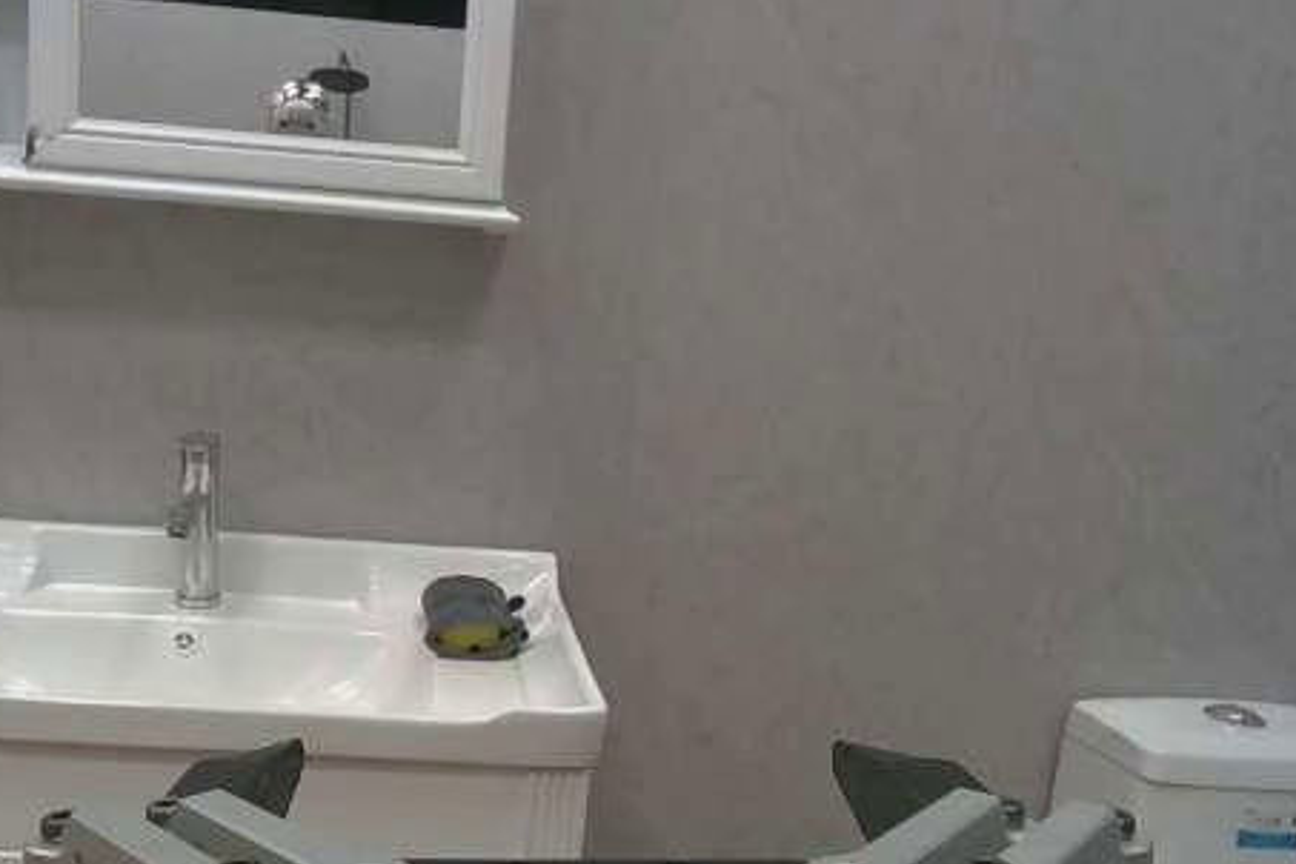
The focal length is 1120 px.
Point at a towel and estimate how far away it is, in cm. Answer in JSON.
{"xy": [467, 616], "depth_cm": 114.4}
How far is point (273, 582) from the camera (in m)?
1.286
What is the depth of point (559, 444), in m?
1.320
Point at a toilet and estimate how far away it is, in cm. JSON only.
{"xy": [1217, 799], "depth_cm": 127.1}
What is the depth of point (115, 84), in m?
1.135
